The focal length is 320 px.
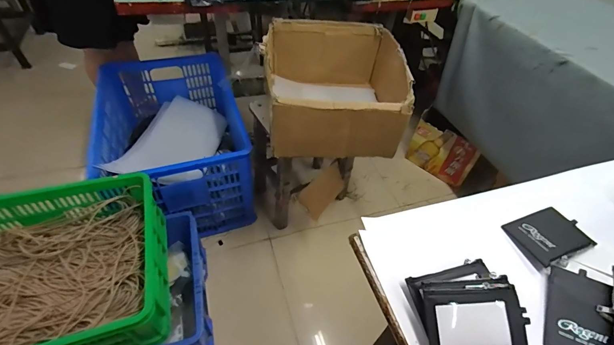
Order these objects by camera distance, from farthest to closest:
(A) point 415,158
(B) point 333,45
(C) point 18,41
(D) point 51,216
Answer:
(C) point 18,41 → (A) point 415,158 → (B) point 333,45 → (D) point 51,216

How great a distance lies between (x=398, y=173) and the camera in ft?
5.53

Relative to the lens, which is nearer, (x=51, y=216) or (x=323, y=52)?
(x=51, y=216)

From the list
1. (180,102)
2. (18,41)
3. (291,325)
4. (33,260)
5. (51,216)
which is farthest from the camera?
(18,41)

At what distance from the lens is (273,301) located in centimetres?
133.4

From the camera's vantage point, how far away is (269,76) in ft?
2.81

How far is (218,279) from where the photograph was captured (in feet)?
4.28

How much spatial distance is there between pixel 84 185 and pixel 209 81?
83.1 cm

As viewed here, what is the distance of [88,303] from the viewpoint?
2.460 feet

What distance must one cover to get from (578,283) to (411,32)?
173.4cm

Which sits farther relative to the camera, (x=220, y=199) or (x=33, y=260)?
(x=220, y=199)

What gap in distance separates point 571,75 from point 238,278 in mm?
1322

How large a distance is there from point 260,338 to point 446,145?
1173 mm

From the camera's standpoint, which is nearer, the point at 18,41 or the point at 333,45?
the point at 333,45

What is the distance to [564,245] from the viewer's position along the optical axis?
42.5cm

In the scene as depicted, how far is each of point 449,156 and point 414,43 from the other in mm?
804

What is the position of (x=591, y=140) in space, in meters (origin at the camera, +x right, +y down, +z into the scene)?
(0.787, -0.087, 0.860)

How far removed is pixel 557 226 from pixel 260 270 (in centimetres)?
108.9

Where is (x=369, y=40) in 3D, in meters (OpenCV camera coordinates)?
(0.217, -0.459, 1.099)

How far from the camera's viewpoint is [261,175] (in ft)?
4.61

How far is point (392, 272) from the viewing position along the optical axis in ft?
1.32

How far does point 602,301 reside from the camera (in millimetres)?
374

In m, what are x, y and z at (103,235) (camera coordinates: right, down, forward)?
(-0.548, 0.171, 0.880)
